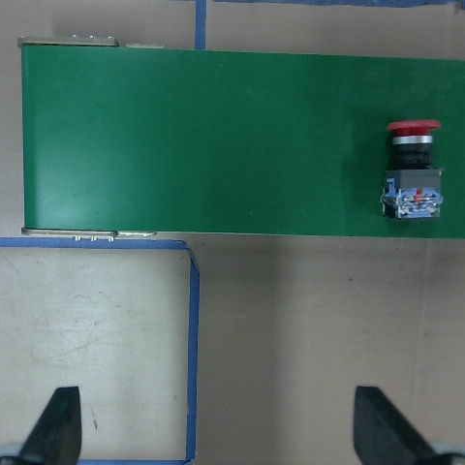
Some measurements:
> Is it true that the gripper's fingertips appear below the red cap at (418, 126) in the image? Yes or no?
yes
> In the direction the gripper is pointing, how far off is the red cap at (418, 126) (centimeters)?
22.6 cm
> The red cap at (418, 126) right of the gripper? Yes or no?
yes
